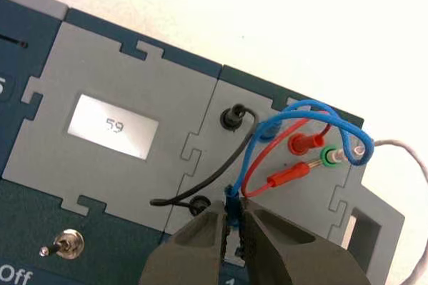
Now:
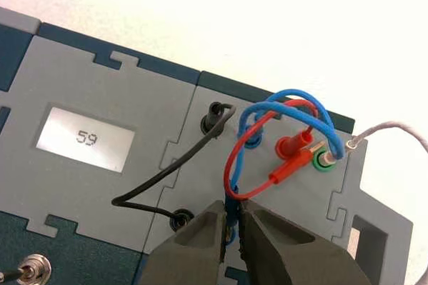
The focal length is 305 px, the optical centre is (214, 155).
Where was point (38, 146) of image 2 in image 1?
[69, 131]
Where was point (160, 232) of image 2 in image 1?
[180, 215]
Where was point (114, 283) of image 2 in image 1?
[139, 256]
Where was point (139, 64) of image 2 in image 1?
[164, 55]
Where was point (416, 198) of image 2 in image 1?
[411, 187]
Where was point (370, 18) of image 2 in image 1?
[390, 4]
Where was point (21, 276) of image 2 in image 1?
[60, 249]
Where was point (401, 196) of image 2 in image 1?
[398, 185]
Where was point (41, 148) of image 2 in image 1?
[72, 134]
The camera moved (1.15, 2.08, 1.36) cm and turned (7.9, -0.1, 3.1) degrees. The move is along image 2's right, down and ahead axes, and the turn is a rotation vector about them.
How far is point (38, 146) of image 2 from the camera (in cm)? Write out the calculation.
Match in image 1: (69, 131)
Lens distortion: small
Without the rotation = (69, 131) rotated by (-7.9, 0.1, -3.1) degrees = (70, 181)
Disparity in y = 181 - 146 = 35 px
Pixels from centre = 181 - 155 = 26 px
Depth = (focal length · move down - pixels from centre · move ahead) / disparity = (305 · 2.08 - 26 · 1.36) / 35 = (634.4 - 35.36) / 35 = 599.04 / 35 = 17.1 cm
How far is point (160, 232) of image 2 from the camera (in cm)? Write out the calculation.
Match in image 1: (180, 215)
Lens distortion: small
Without the rotation = (180, 215) rotated by (-7.9, 0.1, -3.1) degrees = (184, 262)
Disparity in y = 262 - 232 = 30 px
Pixels from centre = 262 - 155 = 107 px
Depth = (focal length · move down - pixels from centre · move ahead) / disparity = (305 · 2.08 - 107 · 1.36) / 30 = (634.4 - 145.52) / 30 = 488.88 / 30 = 16.3 cm
